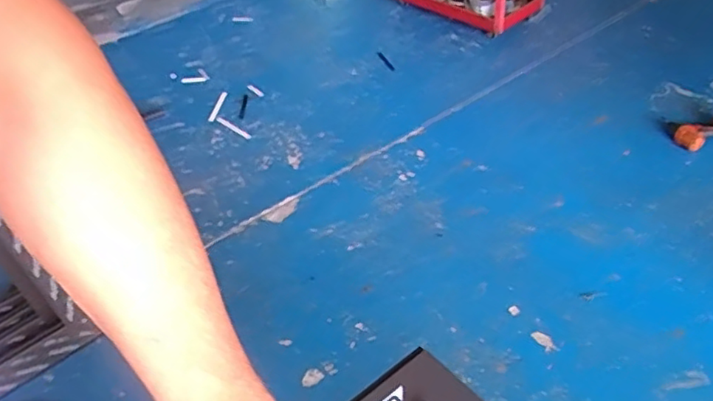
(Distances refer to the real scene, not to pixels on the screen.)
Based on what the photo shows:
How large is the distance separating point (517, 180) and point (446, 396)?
1664 mm

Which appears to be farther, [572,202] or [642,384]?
[572,202]

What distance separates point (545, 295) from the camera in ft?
5.201

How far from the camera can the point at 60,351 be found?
1.563m

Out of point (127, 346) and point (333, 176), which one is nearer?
point (127, 346)

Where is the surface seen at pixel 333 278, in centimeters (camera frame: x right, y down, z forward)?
(-6.3, 23.1, 173.1)

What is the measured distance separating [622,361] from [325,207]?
3.374 feet

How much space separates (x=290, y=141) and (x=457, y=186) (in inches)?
26.46

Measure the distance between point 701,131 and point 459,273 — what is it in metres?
1.099

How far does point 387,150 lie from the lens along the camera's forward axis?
212.2 cm

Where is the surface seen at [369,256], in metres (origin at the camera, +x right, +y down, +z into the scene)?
(0.042, 0.169, 1.764)

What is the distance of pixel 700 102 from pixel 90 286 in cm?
252.7

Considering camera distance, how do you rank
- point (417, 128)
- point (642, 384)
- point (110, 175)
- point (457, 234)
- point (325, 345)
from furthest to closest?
1. point (417, 128)
2. point (457, 234)
3. point (325, 345)
4. point (642, 384)
5. point (110, 175)

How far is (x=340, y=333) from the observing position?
156.6 cm

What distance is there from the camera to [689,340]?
143.0cm

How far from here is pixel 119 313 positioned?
0.336 meters

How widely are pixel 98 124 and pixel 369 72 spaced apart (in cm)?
231.7

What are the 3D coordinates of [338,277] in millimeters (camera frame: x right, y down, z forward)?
(-50, 228, 1724)

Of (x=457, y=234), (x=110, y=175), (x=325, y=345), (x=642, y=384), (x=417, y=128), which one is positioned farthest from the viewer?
(x=417, y=128)

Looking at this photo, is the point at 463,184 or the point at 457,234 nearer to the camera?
the point at 457,234

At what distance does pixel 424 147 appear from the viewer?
2229mm

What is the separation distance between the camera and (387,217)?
1.893 metres

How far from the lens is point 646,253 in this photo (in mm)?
1685
